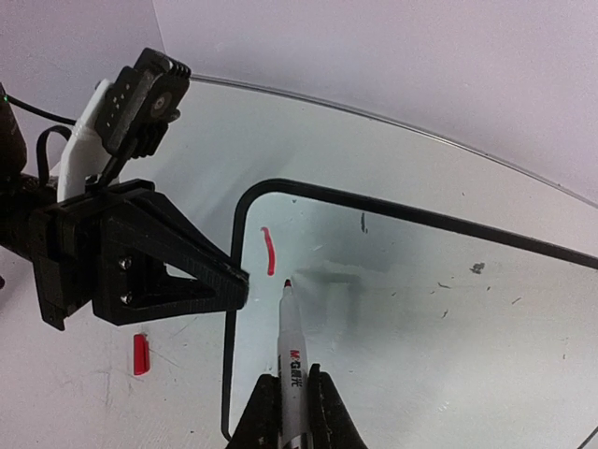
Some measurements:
Which of the two, the surface at column 119, row 200 or the marker at column 291, row 346, is further from the camera? The surface at column 119, row 200
how far away is the surface at column 220, row 262 from the marker at column 291, row 346 69 mm
How far does the surface at column 323, row 304 lie from the point of view of this shot? 158 mm
What is the depth value of the surface at column 375, row 167? 427 mm
